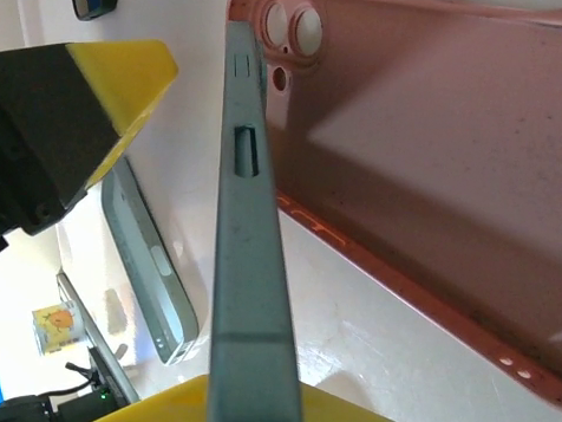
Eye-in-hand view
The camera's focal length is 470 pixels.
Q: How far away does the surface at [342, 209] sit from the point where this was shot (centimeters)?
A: About 15.7 cm.
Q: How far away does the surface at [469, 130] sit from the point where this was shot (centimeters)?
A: About 11.6 cm.
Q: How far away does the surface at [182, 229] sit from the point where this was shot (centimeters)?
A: About 27.2 cm.
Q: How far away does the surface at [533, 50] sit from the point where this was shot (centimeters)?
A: About 10.2 cm.
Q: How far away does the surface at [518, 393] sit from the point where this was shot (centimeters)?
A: About 11.7 cm.
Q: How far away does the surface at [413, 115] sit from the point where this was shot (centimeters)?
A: About 12.8 cm.
